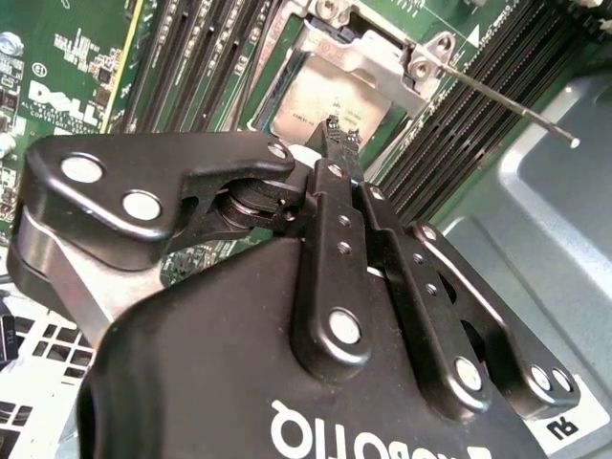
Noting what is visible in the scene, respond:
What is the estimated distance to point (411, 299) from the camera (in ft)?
0.29

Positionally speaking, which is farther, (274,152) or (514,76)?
(514,76)

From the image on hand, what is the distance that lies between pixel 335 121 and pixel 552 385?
0.11m

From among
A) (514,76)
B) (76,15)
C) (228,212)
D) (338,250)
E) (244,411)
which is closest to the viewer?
(244,411)

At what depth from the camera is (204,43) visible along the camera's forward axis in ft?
0.47

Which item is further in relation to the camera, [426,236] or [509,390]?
[426,236]

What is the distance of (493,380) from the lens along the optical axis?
0.319 ft

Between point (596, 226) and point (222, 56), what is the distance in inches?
6.22

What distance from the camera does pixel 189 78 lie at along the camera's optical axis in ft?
0.50

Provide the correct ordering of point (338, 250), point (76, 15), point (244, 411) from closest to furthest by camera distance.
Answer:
1. point (244, 411)
2. point (338, 250)
3. point (76, 15)

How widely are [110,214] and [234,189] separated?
50 mm

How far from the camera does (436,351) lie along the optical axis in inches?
2.93

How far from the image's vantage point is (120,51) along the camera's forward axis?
0.15 m

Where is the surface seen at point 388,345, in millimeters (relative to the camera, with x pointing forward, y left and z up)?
(80, -18, -25)

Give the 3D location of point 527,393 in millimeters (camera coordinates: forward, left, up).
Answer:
(88, -52, -39)

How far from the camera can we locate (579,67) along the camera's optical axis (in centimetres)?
16.6

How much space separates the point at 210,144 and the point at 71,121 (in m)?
0.10

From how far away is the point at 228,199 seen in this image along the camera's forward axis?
4.47 inches

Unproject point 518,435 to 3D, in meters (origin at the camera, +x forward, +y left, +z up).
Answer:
(0.077, -0.044, -0.043)

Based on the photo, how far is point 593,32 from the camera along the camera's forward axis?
0.478 feet

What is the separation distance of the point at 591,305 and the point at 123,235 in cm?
15.0

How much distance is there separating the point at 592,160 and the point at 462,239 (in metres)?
0.07

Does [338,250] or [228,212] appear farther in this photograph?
[228,212]
